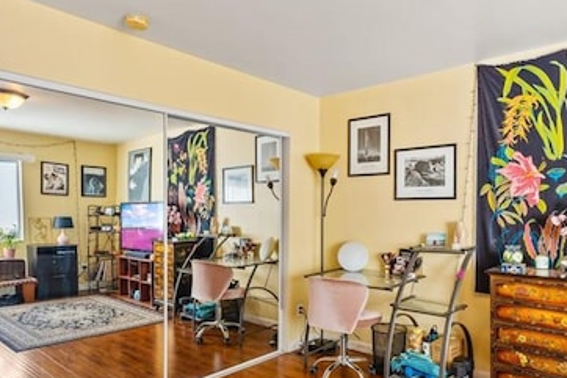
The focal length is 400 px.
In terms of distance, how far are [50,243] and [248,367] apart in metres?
1.86

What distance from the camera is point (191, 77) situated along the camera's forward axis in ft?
10.8

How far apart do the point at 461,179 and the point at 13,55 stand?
316 cm

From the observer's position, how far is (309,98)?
4.30m

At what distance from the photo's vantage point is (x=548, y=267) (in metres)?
2.66

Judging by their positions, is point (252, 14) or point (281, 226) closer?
point (252, 14)

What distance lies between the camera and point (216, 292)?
3640 mm

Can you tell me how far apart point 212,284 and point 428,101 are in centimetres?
253

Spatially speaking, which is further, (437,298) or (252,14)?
(437,298)

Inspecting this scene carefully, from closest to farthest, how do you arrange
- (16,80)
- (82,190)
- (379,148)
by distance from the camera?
(16,80) → (82,190) → (379,148)

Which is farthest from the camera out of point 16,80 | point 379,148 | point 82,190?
point 379,148

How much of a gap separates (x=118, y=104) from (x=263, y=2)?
1228 mm

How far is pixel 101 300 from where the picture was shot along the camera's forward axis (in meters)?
3.29

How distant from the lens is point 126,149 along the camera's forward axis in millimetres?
3164

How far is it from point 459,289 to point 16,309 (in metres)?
3.23

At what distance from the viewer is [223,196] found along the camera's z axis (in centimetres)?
375

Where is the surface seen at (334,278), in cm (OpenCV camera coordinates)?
(45, 77, 335)

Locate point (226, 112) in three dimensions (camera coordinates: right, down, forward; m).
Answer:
(-0.45, -0.64, 3.50)

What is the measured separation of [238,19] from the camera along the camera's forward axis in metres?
2.65

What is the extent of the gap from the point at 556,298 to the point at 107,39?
337 centimetres

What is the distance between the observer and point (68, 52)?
8.70 feet

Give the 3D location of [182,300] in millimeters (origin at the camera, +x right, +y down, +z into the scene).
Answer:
(-816, 938, 3429)

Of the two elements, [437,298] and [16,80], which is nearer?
[16,80]
